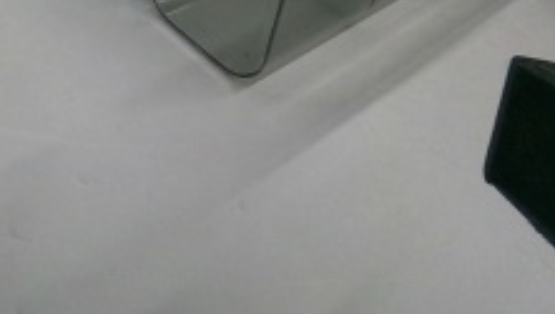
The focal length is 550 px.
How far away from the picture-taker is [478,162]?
0.19 m

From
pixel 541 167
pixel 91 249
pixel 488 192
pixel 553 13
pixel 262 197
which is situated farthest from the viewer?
pixel 553 13

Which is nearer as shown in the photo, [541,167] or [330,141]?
[541,167]

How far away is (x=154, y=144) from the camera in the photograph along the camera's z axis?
16.5 cm

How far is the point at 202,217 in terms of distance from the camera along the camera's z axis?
0.505 feet

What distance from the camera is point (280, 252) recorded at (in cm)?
15.4

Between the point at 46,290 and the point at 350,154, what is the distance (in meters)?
0.10

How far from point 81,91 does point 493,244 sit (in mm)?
134

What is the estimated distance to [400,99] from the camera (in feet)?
0.66

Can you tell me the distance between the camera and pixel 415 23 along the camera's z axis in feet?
0.76

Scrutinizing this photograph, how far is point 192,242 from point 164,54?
0.243ft

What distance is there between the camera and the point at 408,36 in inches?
8.87

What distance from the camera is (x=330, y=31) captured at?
202 mm

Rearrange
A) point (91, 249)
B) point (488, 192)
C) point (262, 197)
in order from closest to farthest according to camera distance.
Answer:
point (91, 249) < point (262, 197) < point (488, 192)

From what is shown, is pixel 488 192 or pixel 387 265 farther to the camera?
pixel 488 192

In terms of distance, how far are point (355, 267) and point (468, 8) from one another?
0.14 m

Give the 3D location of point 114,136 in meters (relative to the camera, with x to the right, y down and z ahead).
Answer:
(-0.050, -0.006, 0.163)

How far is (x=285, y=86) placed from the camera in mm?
192

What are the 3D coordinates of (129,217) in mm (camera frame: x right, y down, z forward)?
(-41, 17, 148)

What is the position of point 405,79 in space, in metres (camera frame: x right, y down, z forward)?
(0.046, -0.029, 0.209)

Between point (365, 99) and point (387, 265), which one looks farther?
point (365, 99)

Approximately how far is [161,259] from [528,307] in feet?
0.33

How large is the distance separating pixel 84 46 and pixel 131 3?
0.03 metres
